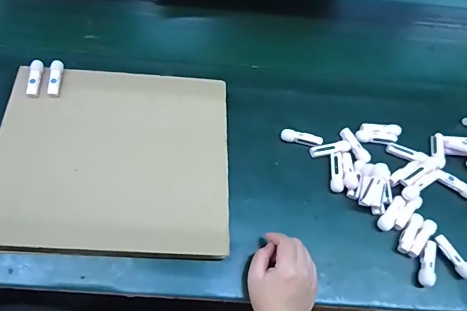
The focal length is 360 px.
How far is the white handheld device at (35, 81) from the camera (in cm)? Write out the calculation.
Edge pixels: (38, 59), (31, 97)
Physical size across the line of sight ≈ 6.3 cm
Apparent size = √((38 - 31)² + (97 - 59)²) = 39 px
Depth = focal length · physical size / apparent size = 360 · 6.3 / 39 = 58.2 cm
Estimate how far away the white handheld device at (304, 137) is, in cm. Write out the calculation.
Edge pixels: (280, 134), (322, 142)
Physical size across the line of sight ≈ 7.2 cm
Apparent size = √((322 - 280)² + (142 - 134)²) = 43 px
Depth = focal length · physical size / apparent size = 360 · 7.2 / 43 = 60.3 cm
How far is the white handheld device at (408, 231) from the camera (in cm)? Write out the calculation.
Edge pixels: (419, 214), (399, 252)
Physical size across the line of sight ≈ 6.4 cm
Apparent size = √((419 - 399)² + (252 - 214)²) = 43 px
Depth = focal length · physical size / apparent size = 360 · 6.4 / 43 = 53.6 cm
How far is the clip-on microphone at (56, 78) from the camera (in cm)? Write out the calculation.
Edge pixels: (57, 59), (53, 97)
Physical size across the line of sight ≈ 6.2 cm
Apparent size = √((57 - 53)² + (97 - 59)²) = 38 px
Depth = focal length · physical size / apparent size = 360 · 6.2 / 38 = 58.7 cm
